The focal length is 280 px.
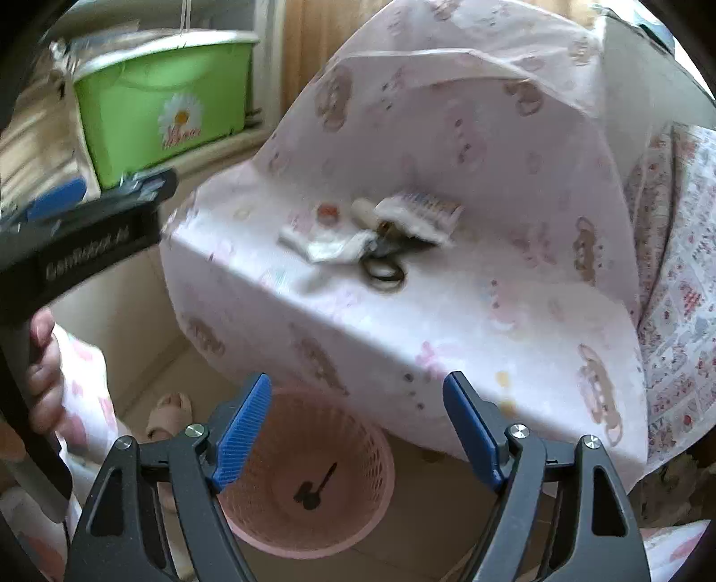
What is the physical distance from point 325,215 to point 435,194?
0.137 metres

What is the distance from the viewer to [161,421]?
16.49 inches

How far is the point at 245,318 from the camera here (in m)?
0.259

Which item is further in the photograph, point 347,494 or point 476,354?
point 347,494

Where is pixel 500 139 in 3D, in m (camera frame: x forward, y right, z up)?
(0.233, 0.156, 0.176)

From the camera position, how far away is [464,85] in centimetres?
21.1

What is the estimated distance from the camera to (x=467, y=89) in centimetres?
21.3

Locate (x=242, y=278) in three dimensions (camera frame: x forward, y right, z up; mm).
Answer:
(221, -99, 20)

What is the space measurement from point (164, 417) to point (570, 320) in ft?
2.257

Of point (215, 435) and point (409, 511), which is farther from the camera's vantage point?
point (409, 511)

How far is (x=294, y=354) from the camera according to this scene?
0.831ft

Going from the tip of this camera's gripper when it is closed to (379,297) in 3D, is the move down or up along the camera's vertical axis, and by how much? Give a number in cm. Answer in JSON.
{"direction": "up", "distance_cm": 3.9}

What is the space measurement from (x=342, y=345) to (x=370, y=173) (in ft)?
0.795

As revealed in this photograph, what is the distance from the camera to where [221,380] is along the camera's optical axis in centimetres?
58.3

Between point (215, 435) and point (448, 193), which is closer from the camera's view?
point (215, 435)

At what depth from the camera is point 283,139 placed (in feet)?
1.076

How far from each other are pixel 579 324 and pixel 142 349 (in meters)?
0.776

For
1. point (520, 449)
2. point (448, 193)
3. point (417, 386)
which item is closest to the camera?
point (520, 449)

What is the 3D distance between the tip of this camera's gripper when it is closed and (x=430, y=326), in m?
0.087

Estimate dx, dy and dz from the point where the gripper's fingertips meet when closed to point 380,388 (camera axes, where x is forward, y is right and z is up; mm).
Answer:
(75, 16, -31)

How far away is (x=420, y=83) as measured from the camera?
8.96 inches

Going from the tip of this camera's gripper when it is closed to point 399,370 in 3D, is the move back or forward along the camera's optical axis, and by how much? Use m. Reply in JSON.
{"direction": "forward", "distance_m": 0.049}

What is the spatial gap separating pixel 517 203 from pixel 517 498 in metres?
0.316

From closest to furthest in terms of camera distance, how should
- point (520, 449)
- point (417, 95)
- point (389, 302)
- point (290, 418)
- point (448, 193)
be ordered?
point (520, 449) < point (389, 302) < point (417, 95) < point (448, 193) < point (290, 418)

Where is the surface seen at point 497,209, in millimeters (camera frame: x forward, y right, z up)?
(285, 167, 110)

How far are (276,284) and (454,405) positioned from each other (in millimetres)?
165

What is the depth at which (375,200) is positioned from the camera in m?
0.333
